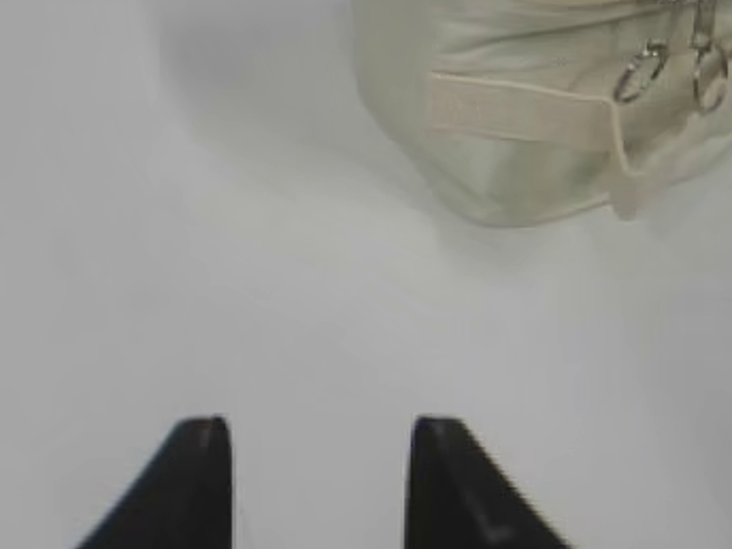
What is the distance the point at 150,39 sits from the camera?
0.547 metres

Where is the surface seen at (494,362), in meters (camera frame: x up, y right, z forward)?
(-0.036, 0.053, 0.439)

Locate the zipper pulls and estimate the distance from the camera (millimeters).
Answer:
[707,18], 392 millimeters

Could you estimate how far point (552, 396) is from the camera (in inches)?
16.96

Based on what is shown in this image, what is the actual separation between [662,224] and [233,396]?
0.691ft

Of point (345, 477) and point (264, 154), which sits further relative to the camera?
point (264, 154)

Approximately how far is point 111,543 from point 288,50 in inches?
18.86

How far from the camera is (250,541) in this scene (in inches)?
15.35

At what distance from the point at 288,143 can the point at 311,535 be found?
0.197 m

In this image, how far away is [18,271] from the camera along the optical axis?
1.495 feet

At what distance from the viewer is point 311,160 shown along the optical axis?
50.1 cm

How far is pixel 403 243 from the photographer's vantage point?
1.556ft

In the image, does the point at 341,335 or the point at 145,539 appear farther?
the point at 341,335

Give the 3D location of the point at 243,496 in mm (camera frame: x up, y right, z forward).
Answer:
(-84, -46, 400)

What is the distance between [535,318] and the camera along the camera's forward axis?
0.453 m

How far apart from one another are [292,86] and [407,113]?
81 mm

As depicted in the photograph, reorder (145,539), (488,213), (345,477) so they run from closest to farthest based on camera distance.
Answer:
(145,539) → (345,477) → (488,213)

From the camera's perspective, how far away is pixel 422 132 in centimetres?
47.5
